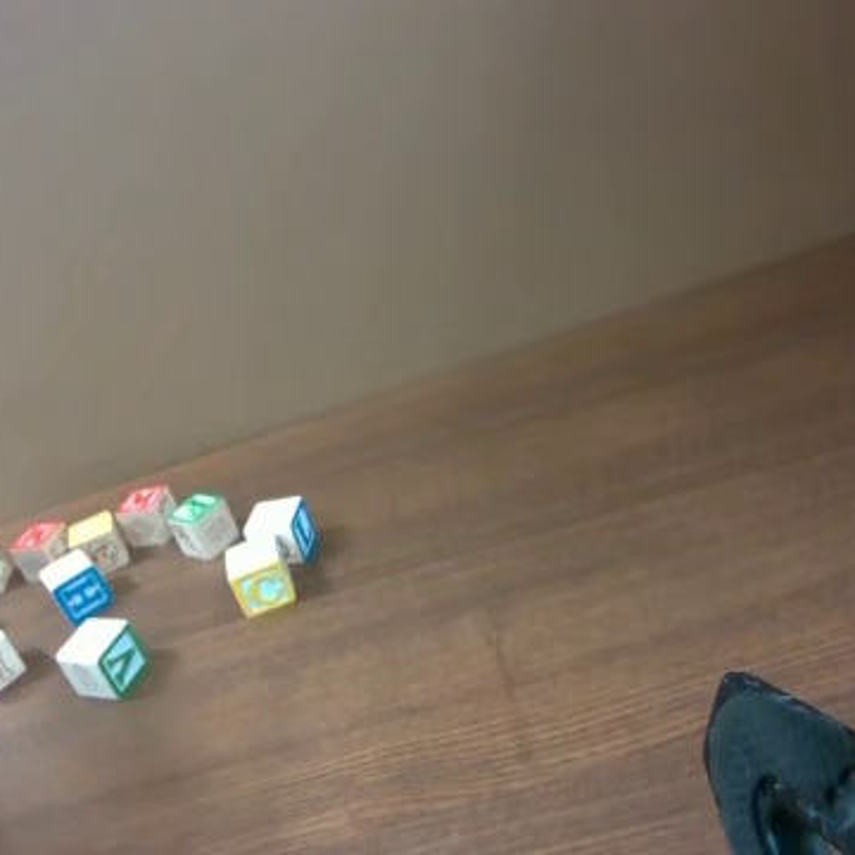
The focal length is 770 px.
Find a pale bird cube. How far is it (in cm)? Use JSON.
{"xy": [252, 559], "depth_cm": 42.7}
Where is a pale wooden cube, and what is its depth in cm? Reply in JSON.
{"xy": [146, 507], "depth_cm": 52.7}
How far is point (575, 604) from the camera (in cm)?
35.6
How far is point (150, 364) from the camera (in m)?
0.61
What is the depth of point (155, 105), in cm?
53.3
